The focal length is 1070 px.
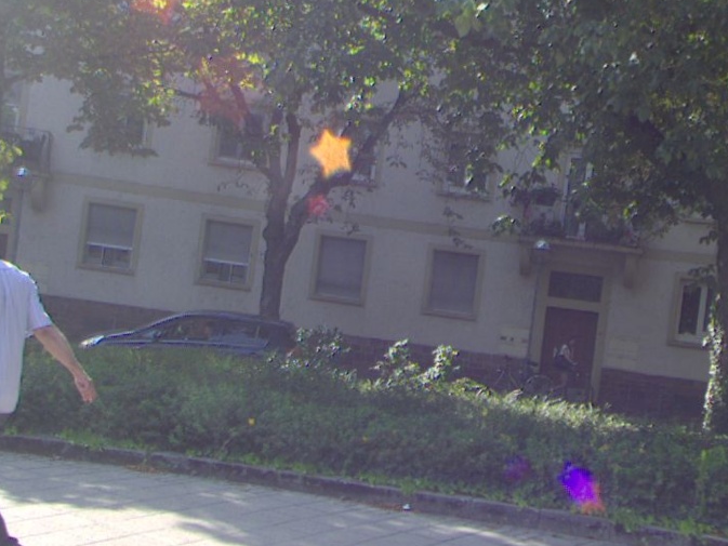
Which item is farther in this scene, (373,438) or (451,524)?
(373,438)

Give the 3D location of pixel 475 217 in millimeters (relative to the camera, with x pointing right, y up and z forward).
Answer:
(2926, 1380, 27793)

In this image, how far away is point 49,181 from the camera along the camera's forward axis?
27.4 metres

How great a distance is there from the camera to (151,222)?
28059 mm

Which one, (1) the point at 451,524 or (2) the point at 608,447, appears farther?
(2) the point at 608,447

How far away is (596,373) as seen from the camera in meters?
26.9

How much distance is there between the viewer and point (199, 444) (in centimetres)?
846

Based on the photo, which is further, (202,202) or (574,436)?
(202,202)

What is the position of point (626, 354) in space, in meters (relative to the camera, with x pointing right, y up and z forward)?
(6.67, -1.97, 26.72)

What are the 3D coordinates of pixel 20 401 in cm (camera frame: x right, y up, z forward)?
(-160, -58, 501)

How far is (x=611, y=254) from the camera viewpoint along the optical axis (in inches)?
1059

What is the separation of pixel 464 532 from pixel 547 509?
0.79m

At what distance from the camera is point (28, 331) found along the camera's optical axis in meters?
5.13

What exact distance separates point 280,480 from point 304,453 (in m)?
0.39

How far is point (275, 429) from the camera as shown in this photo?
27.5 ft

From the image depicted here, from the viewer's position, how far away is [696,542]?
23.3 feet

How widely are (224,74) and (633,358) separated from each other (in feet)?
55.9

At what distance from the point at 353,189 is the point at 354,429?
19.8 metres

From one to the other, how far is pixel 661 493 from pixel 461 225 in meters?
20.5

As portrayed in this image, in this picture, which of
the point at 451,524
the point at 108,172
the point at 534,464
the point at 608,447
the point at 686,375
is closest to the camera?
the point at 451,524

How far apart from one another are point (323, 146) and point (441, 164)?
4.71 metres

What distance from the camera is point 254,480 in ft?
26.3

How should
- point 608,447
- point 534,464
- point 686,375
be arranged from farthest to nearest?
point 686,375
point 608,447
point 534,464
